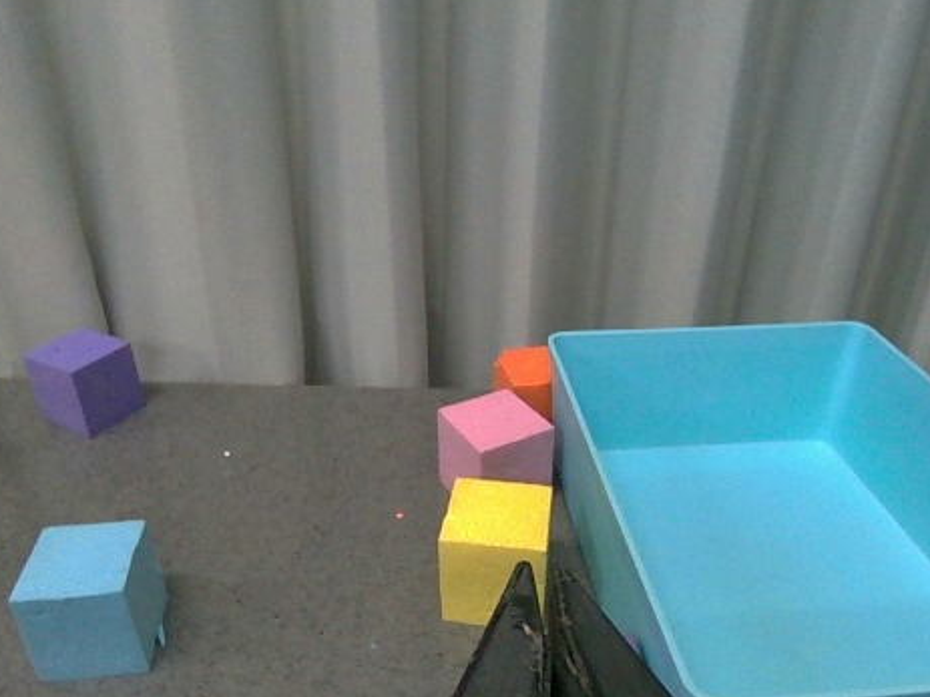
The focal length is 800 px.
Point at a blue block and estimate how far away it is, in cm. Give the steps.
Location: (87, 599)
Opposite edges: (11, 607), (165, 595)
Apparent size = sqrt((165 - 11)^2 + (607 - 595)^2) = 154 px
Real size: about 8.5 cm
Depth = focal length * real size / apparent size = 800 * 8.5 / 154 = 44.2 cm
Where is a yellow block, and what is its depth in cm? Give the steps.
Location: (499, 519)
Opposite edges: (438, 548), (546, 556)
Apparent size = sqrt((546 - 438)^2 + (556 - 548)^2) = 108 px
Real size: about 5.9 cm
Depth = focal length * real size / apparent size = 800 * 5.9 / 108 = 43.7 cm
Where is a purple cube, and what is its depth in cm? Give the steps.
Location: (83, 374)
Opposite edges: (36, 399), (135, 366)
Apparent size = sqrt((135 - 36)^2 + (399 - 366)^2) = 104 px
Real size: about 8.2 cm
Depth = focal length * real size / apparent size = 800 * 8.2 / 104 = 63.1 cm
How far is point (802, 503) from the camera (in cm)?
55.7
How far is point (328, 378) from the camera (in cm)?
74.9
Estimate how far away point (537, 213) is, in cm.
64.9
